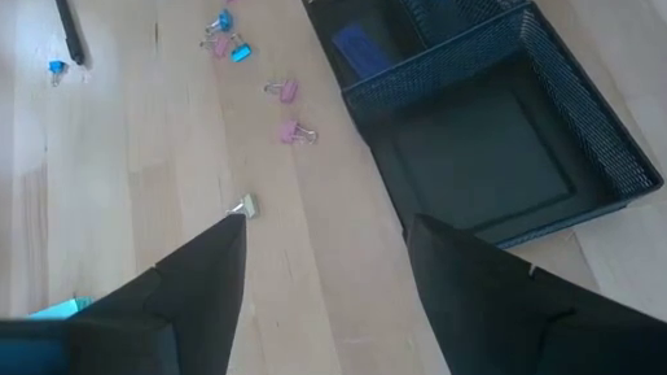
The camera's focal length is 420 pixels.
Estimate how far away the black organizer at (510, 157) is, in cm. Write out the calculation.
True span ≈ 11.4 cm
Edges: (361, 134), (560, 40)
Span in the image = √((560 - 361)² + (134 - 40)²) = 220 px
Distance = focal length × true span / span in the image = 420 × 11.4 / 220 = 21.8 cm
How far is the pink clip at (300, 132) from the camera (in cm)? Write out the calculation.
True span ≈ 2.6 cm
Edges: (280, 132), (316, 132)
Span in the image = 316 - 280 = 36 px
Distance = focal length × true span / span in the image = 420 × 2.6 / 36 = 30.3 cm
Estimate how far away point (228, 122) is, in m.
0.32
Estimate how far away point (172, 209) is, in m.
0.32
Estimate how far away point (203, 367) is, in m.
0.07
